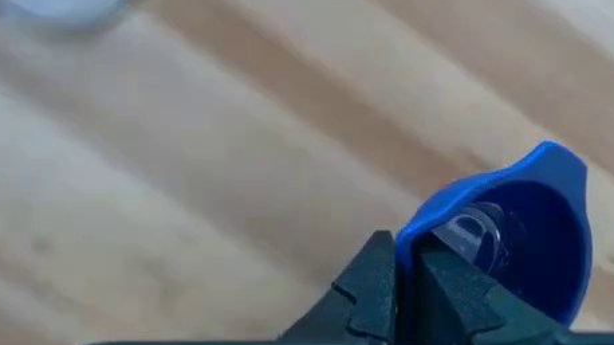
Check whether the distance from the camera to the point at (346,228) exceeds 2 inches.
Yes
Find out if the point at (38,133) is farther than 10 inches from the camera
No
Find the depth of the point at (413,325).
Roughly 3.4 inches
